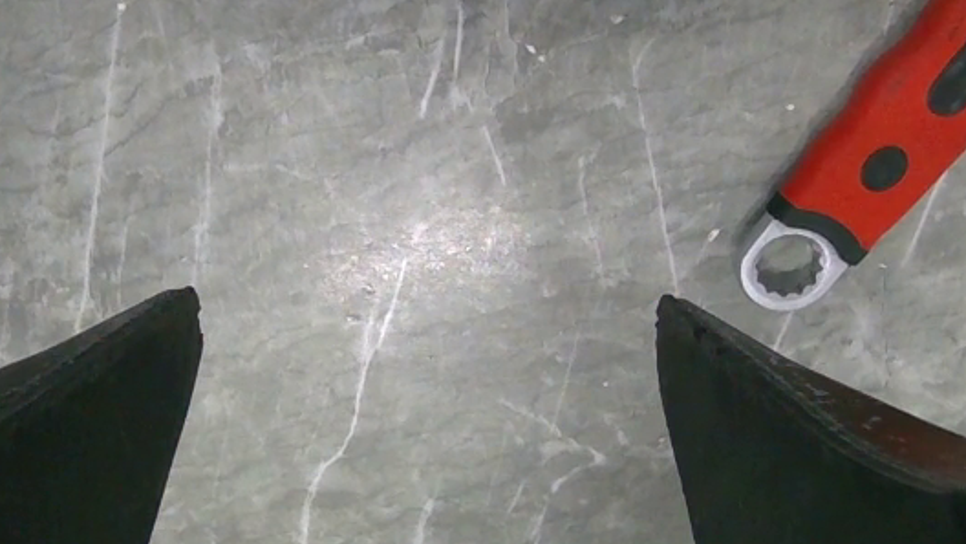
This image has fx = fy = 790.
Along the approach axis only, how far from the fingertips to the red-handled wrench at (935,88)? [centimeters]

about 8.6 centimeters

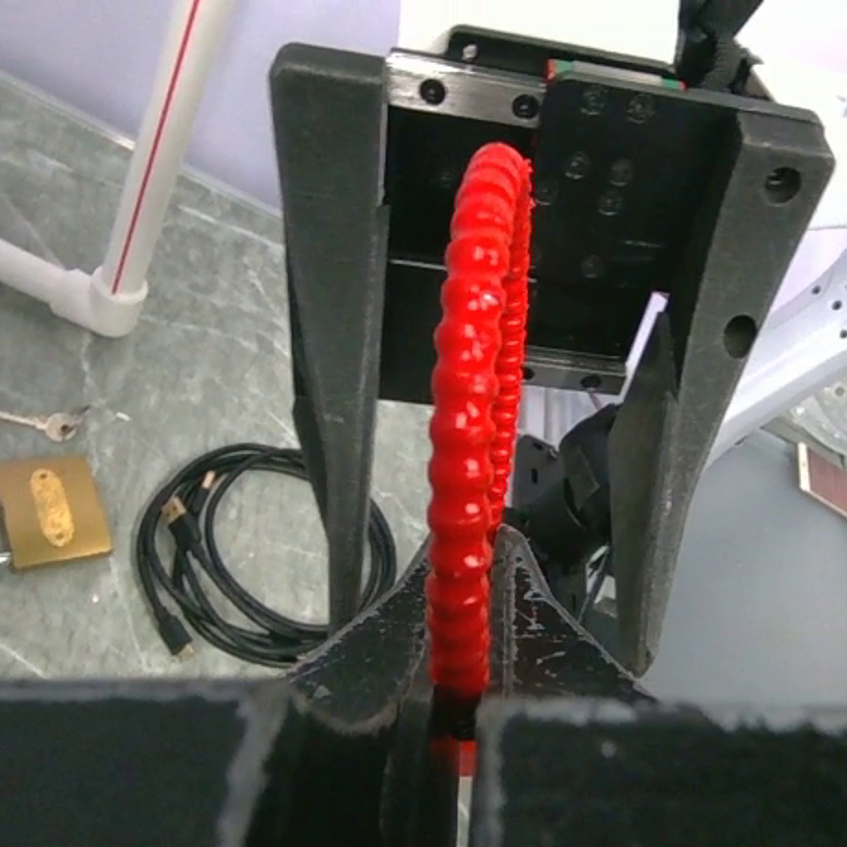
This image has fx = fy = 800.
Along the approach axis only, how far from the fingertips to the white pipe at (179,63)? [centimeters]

about 31.1 centimeters

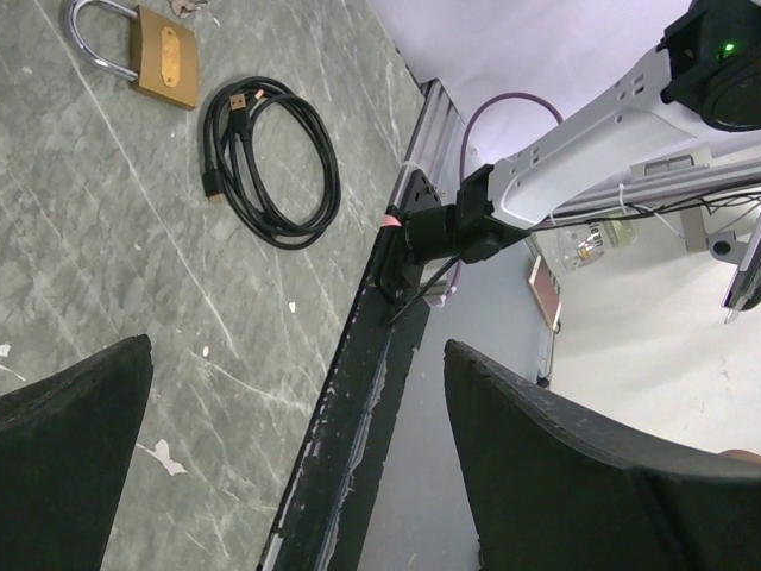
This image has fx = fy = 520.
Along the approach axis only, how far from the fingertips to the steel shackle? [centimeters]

about 27.1 centimeters

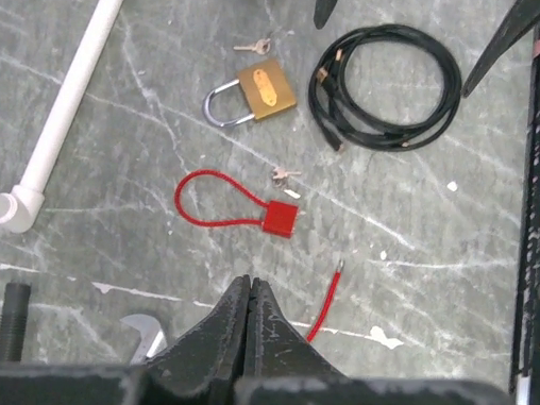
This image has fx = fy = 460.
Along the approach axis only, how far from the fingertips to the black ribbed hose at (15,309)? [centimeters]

about 15.4 centimeters

